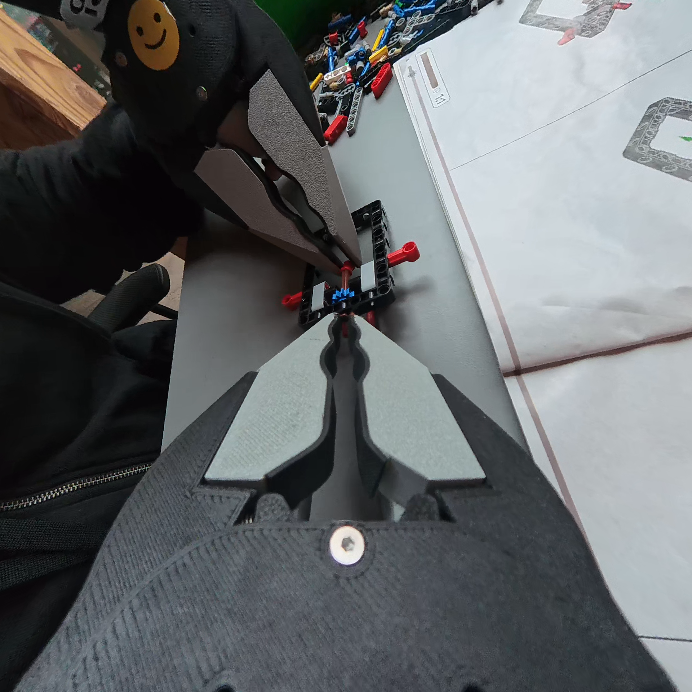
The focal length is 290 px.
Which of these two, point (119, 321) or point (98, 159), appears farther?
point (119, 321)

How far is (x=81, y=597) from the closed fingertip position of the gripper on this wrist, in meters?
0.13

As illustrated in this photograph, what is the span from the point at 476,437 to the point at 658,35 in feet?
0.72

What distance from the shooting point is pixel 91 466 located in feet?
0.74

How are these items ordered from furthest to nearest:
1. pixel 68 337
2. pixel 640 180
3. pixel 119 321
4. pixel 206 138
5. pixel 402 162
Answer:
1. pixel 119 321
2. pixel 68 337
3. pixel 402 162
4. pixel 206 138
5. pixel 640 180

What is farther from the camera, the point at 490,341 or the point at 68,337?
the point at 68,337

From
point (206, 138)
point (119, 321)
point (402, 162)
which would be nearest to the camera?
point (206, 138)

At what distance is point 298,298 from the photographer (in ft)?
0.59

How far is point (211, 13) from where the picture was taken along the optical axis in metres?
0.13

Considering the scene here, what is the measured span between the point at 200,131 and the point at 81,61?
14.798 feet

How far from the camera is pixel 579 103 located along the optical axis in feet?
0.49

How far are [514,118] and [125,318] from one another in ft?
1.55

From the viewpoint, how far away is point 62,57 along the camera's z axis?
275.7cm

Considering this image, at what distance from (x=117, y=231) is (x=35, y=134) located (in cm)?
63.1

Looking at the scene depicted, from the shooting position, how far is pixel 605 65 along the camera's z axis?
0.491 ft

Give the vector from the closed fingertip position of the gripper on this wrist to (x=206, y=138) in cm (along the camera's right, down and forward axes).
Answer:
(-7.4, -9.6, 0.2)

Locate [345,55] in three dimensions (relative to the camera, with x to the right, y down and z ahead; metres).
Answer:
(0.000, -0.265, 0.264)

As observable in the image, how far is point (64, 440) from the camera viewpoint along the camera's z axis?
22.6cm

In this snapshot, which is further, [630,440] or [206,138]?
[206,138]

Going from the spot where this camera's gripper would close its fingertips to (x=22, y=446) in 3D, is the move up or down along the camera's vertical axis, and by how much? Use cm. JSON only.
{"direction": "down", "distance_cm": 8.6}

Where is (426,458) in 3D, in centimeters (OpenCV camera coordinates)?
(1.9, 2.7, 6.9)

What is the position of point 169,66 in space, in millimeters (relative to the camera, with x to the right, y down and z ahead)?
(-84, -134, 139)

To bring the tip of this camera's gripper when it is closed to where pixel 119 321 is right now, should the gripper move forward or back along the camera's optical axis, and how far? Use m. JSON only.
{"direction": "forward", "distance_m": 0.245}

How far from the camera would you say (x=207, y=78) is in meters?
0.14

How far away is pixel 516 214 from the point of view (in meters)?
0.14

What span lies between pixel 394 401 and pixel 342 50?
35.6 centimetres
